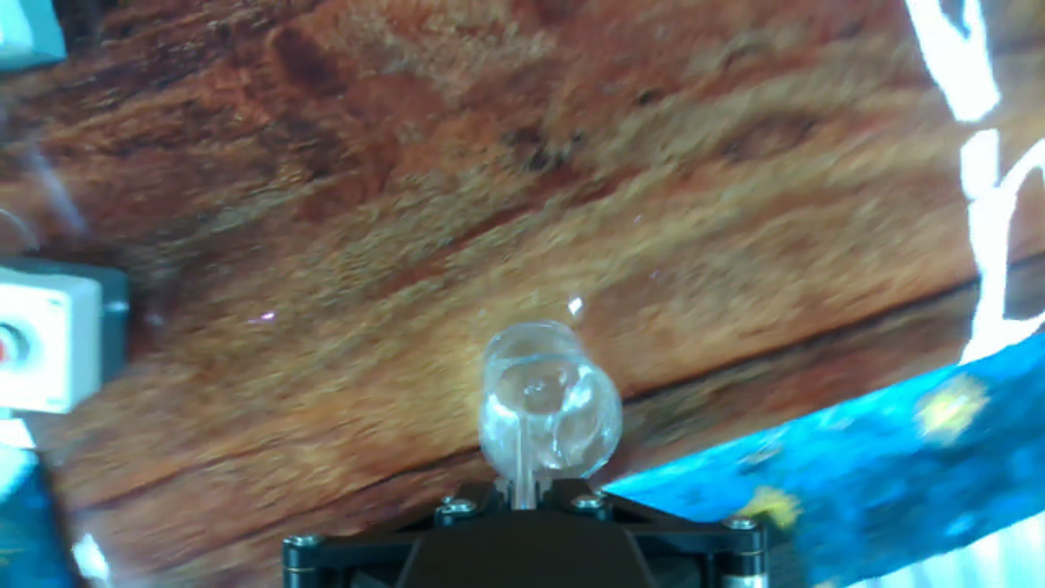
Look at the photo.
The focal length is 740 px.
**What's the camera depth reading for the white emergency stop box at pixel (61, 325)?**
430mm

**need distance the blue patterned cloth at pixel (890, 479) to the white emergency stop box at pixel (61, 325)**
603mm

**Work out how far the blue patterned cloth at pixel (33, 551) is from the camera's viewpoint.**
548mm

